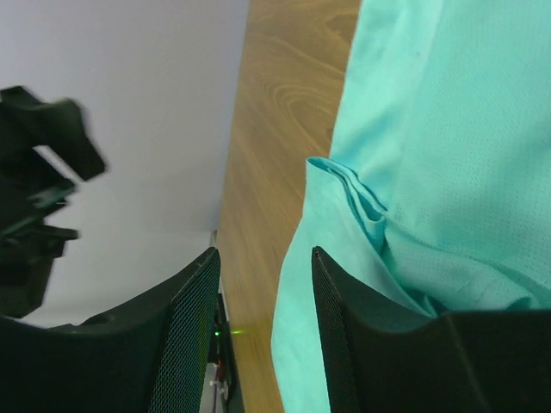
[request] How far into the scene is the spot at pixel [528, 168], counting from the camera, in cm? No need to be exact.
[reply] I'd estimate 10 centimeters.
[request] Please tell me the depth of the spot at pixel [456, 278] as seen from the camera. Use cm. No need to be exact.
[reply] 12 centimeters or so.
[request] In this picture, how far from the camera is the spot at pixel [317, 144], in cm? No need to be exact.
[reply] 28 centimeters, roughly.
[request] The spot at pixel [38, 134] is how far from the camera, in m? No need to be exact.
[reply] Its depth is about 0.26 meters.
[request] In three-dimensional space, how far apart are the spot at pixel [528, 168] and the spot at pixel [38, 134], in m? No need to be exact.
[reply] Roughly 0.31 meters in a straight line.
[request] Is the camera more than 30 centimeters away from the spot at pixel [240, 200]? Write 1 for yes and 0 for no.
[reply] 1
